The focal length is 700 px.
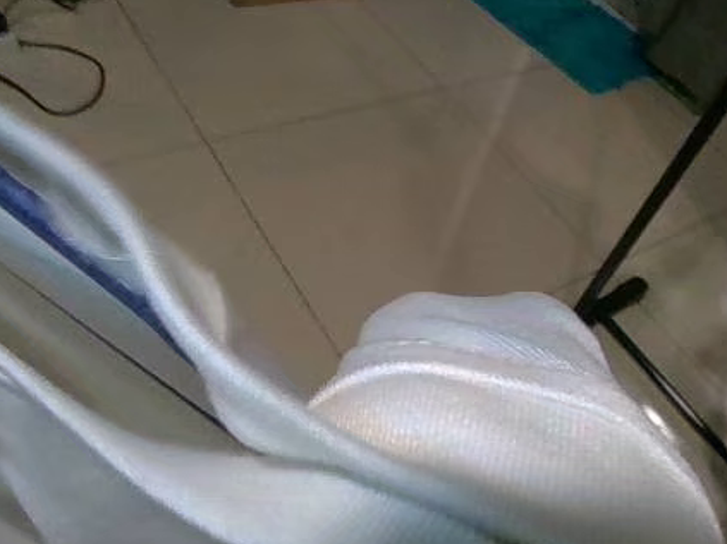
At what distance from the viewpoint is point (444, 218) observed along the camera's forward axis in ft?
4.031

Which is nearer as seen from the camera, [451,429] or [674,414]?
[451,429]

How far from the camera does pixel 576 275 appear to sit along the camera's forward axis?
119.3 centimetres

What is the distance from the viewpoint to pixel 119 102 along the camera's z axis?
1.316 metres

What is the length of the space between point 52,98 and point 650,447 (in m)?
1.404

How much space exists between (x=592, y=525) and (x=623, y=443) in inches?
0.43

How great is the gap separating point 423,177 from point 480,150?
0.507ft

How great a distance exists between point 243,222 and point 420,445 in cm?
112.3

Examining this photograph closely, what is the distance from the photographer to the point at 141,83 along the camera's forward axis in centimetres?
135.5

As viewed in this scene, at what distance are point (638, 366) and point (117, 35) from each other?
47.38 inches

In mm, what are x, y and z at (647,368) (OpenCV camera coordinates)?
(464, 157, 1078)

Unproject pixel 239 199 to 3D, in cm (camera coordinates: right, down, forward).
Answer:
(-21.1, -12.6, 120.5)

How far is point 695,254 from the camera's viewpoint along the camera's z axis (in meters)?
1.272

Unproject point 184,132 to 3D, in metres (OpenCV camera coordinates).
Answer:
(-0.326, -0.258, 1.285)

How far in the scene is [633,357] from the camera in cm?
109.4

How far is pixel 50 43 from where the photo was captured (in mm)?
1395

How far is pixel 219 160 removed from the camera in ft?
4.108

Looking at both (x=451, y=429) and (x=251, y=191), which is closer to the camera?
(x=451, y=429)

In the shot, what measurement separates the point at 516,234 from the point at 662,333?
1.011ft

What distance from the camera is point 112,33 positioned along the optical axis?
143.6cm
